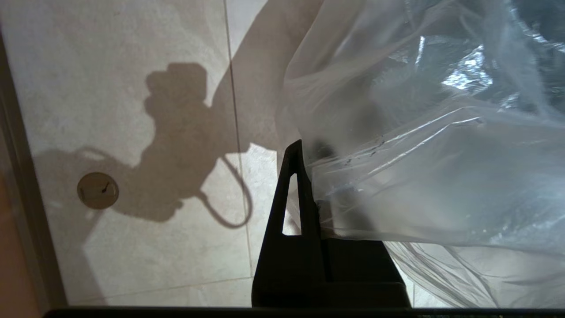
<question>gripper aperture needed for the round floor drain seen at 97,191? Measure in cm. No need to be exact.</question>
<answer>6 cm.</answer>
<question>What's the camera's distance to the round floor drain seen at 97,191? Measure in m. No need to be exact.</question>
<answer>0.45 m.</answer>
